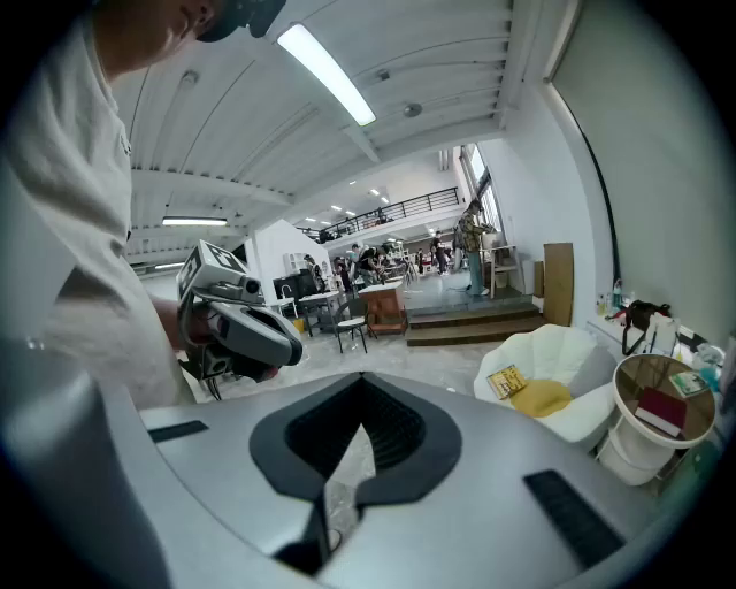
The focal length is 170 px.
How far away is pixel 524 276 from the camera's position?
201.1 centimetres

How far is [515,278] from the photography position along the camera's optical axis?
7.657 feet

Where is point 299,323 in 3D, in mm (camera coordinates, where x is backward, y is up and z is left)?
(-3719, -745, 1489)

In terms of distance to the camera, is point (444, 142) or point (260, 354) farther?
point (444, 142)

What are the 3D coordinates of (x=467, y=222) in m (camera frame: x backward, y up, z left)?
(-2.503, 1.113, -1.657)

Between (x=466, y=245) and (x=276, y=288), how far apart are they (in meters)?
4.412

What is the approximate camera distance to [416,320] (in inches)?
100.52

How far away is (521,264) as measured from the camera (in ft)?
6.629

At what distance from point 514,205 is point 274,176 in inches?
157.06

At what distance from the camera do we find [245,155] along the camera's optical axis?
1660 mm

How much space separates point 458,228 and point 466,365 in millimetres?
2267

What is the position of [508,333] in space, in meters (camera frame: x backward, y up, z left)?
(-1.633, -0.486, -1.633)

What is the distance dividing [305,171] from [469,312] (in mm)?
3410

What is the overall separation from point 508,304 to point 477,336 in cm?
86.5

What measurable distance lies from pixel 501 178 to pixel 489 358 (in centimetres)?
322.5

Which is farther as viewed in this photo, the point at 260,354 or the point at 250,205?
the point at 250,205

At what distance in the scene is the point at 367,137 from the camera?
1.974 meters

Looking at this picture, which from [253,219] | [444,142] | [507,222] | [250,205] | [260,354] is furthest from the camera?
[253,219]

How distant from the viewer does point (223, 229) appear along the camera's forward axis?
3.539 meters

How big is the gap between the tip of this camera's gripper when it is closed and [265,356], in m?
0.092

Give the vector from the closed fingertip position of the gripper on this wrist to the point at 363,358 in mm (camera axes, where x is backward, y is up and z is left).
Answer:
(-2087, -837, 21)

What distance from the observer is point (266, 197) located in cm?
264.5

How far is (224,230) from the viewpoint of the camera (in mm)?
3565

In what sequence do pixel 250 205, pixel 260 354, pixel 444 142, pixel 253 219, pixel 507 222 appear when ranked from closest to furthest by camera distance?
pixel 260 354, pixel 444 142, pixel 507 222, pixel 250 205, pixel 253 219

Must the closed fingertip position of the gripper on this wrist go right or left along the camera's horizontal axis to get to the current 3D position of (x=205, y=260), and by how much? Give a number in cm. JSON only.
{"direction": "left", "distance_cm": 17.2}

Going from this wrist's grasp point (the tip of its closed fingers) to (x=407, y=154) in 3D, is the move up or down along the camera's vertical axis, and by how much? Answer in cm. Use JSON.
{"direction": "up", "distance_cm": 211.0}

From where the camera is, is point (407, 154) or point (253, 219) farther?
point (253, 219)
